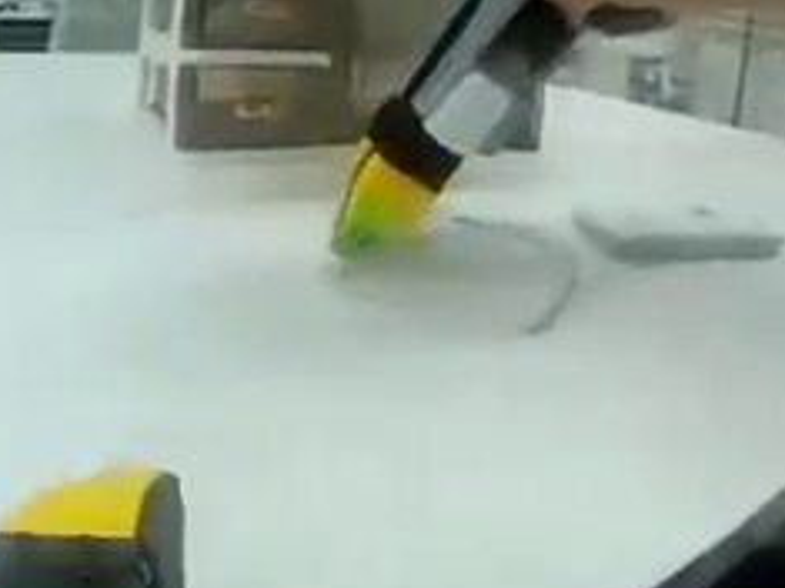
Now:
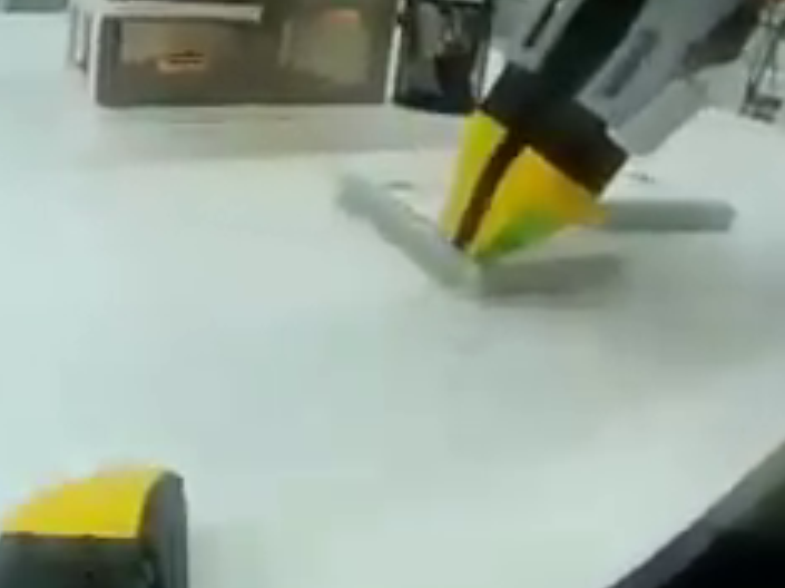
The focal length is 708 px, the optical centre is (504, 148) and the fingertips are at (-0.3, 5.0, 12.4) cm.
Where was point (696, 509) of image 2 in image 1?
[729, 524]
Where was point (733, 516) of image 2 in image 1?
[766, 531]
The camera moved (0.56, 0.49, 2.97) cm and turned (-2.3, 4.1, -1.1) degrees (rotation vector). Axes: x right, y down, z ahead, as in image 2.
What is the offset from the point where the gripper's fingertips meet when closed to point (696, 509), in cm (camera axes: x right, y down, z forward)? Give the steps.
Match in image 1: (729, 524)
Lens distortion: too large to triangulate
Depth by eye ≈ 15.0 cm
Right of the camera ≈ 4.6 cm
Down from the camera ≈ 8.7 cm
Offset = (right, down, depth) - fingertips = (4.6, 8.7, 15.0) - (-0.3, 5.0, 12.4) = (4.9, 3.7, 2.6) cm
Between the fingers? no
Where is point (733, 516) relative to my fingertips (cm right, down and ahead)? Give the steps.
Match in image 1: (766, 531)
Lens distortion: too large to triangulate
Depth by eye ≈ 16.2 cm
Right of the camera ≈ 6.0 cm
Down from the camera ≈ 9.7 cm
Offset = (right, down, depth) - fingertips = (6.0, 9.7, 16.2) - (-0.3, 5.0, 12.4) = (6.3, 4.7, 3.8) cm
Between the fingers? no
